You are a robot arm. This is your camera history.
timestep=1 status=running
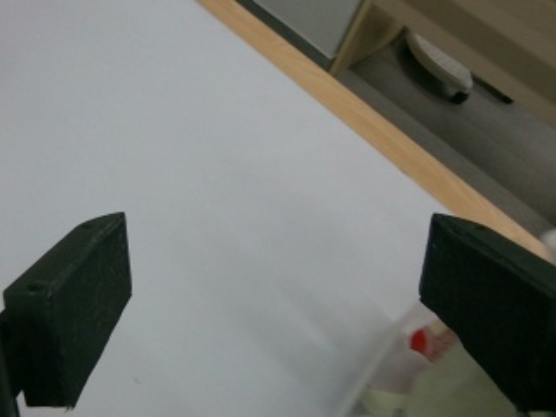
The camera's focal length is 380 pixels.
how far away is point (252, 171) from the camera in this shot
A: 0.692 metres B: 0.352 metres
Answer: B
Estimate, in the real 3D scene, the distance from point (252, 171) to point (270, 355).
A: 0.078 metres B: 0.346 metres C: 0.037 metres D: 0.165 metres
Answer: D
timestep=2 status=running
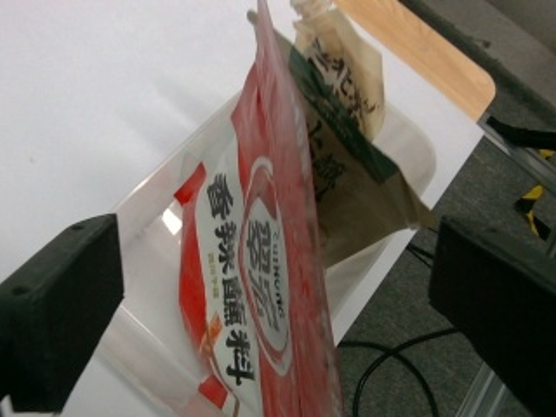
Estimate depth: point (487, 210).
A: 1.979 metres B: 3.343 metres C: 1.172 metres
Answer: C
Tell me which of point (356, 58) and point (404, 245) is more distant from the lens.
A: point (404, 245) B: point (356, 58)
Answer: A
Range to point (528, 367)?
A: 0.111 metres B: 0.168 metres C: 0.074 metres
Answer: C
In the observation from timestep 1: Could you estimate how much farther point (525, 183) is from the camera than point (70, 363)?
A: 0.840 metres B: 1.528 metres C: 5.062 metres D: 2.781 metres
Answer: B
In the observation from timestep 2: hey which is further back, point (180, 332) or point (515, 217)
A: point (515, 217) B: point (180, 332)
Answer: A
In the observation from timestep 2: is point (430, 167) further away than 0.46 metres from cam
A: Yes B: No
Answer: B
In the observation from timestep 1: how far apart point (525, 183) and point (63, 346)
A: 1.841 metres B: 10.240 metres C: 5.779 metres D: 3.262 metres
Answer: A
